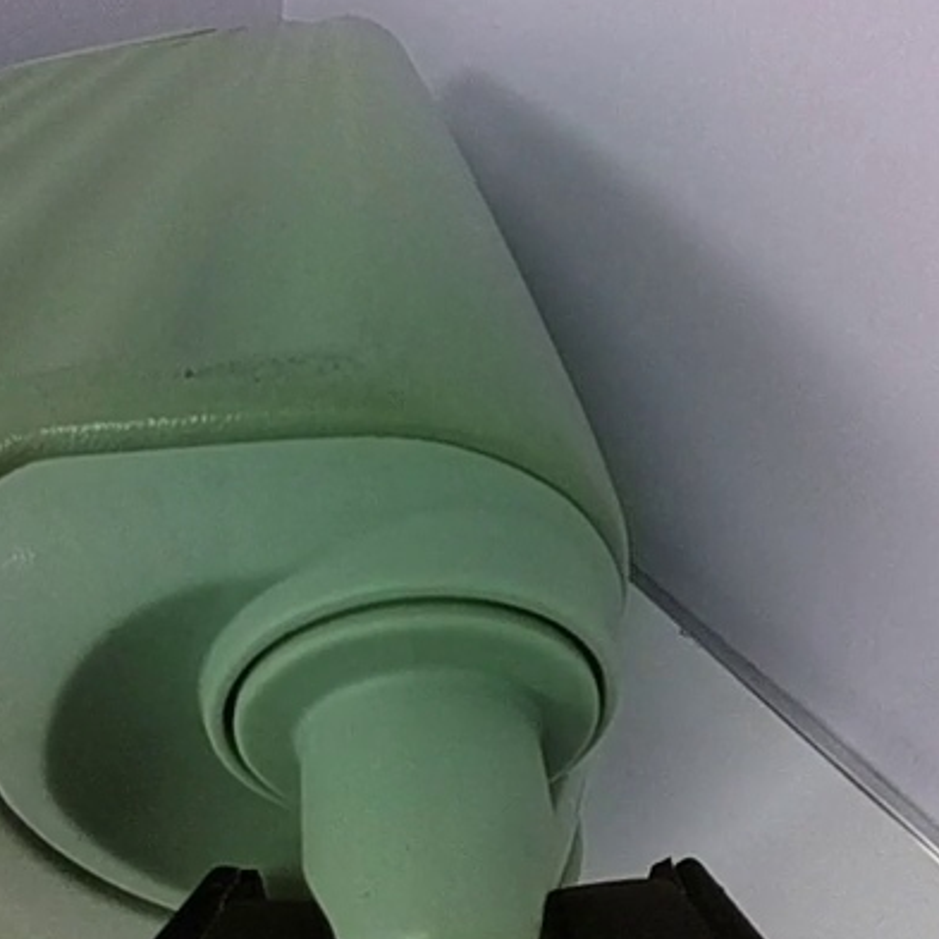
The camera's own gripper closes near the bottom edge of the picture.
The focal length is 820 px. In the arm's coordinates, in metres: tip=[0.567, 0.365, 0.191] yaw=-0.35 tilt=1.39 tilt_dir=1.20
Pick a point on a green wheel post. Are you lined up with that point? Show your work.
Green wheel post: pixel (421, 823)
Where the gripper would land if lowered vertically: (460, 907)
Gap right in the image ~ -0.006 m
Gap up in the image ~ -0.004 m
Image right, in the arm's axes = (cos(yaw), sin(yaw)) = (cos(-0.35), sin(-0.35)) = (0.939, -0.343)
Image up, in the arm's axes = (-sin(yaw), cos(yaw)) = (0.343, 0.939)
Move = gap right * image right + gap up * image up = -0.006 * (0.939, -0.343) + (-0.004) * (0.343, 0.939) = (-0.007, -0.002) m
New position = tip + move = (0.567, 0.365) + (-0.007, -0.002) = (0.560, 0.363) m
Length of the move = sqrt((-0.007)**2 + (-0.002)**2) = 0.007 m
Lined up (within 0.02 m)? 0.007 < 0.02, so yes
